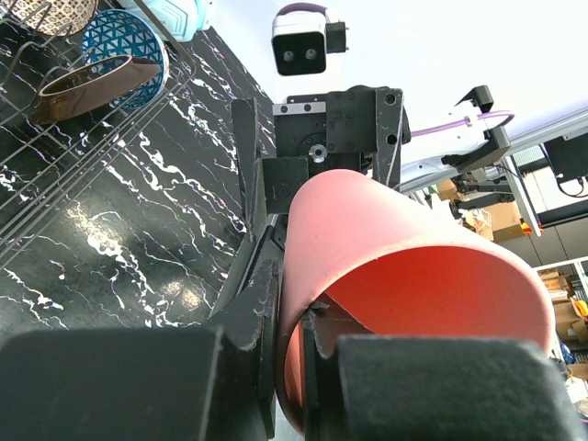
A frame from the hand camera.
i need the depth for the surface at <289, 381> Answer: roughly 4.2 in
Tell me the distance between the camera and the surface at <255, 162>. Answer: roughly 10.9 in
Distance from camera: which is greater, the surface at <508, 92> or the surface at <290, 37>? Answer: the surface at <508, 92>
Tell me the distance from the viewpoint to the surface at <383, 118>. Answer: roughly 10.6 in
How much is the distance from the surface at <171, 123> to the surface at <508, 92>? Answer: roughly 29.3 in
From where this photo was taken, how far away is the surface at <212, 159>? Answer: roughly 25.7 in
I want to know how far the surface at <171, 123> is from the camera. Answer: roughly 23.7 in
